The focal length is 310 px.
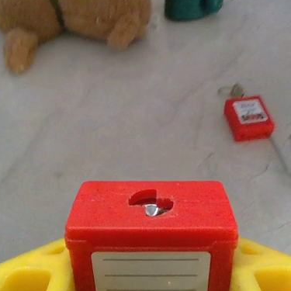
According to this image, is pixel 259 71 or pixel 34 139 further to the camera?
pixel 259 71

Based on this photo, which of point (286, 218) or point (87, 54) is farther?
point (87, 54)

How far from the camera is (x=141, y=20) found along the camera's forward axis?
39.4 cm

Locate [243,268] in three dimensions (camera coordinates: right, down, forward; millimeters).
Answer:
(23, 29, 70)

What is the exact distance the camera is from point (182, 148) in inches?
12.25

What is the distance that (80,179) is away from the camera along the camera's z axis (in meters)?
0.295

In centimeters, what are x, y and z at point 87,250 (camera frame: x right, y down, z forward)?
(-1.3, 2.3, 6.7)

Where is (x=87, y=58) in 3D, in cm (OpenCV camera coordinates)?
(-8.1, -12.1, 42.2)

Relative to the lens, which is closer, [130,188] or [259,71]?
[130,188]

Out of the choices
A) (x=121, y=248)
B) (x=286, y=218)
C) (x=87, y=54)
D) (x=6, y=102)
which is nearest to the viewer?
(x=121, y=248)

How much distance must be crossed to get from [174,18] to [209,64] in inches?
4.69

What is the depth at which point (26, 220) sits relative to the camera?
0.887 ft

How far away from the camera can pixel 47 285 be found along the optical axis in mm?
71

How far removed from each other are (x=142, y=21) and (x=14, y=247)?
304 millimetres

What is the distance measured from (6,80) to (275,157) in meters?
0.343

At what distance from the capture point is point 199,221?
0.067 m

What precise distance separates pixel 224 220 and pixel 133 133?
0.264 m

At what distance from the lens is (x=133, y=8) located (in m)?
0.378

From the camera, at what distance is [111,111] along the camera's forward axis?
35.1 cm

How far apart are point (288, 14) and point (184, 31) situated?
170 millimetres

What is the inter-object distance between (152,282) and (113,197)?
0.021 meters

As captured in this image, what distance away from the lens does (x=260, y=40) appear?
1.396ft

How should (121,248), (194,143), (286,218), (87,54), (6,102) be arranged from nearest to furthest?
(121,248) → (286,218) → (194,143) → (6,102) → (87,54)
